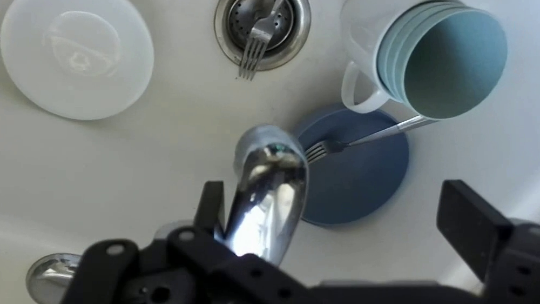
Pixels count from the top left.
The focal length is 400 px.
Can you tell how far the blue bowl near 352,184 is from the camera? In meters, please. About 0.543 m
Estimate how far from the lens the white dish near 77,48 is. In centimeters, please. About 38.5 cm
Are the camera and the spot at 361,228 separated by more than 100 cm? No
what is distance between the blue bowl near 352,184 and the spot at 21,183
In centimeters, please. About 39.0 cm
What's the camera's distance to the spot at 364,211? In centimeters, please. About 53.6 cm
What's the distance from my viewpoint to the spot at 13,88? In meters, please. About 0.377 m
